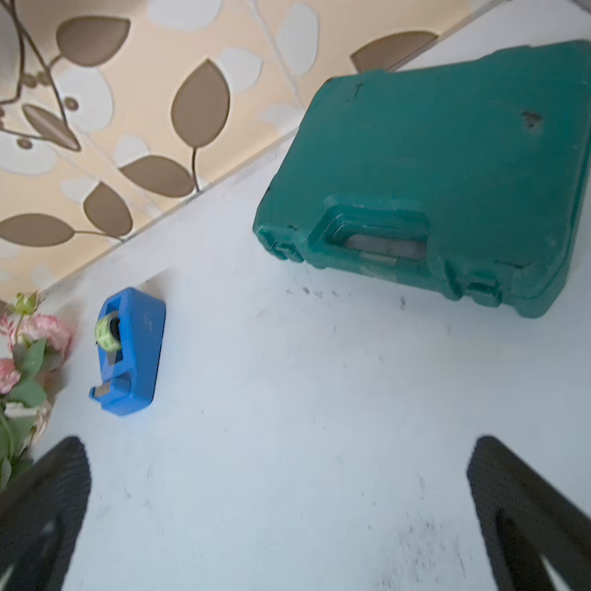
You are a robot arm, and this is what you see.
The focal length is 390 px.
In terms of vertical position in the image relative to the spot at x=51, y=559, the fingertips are further up.
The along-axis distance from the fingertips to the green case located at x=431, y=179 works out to 20.7 centimeters.
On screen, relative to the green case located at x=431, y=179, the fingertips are lower.
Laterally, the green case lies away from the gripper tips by 10.9 centimeters to the right.
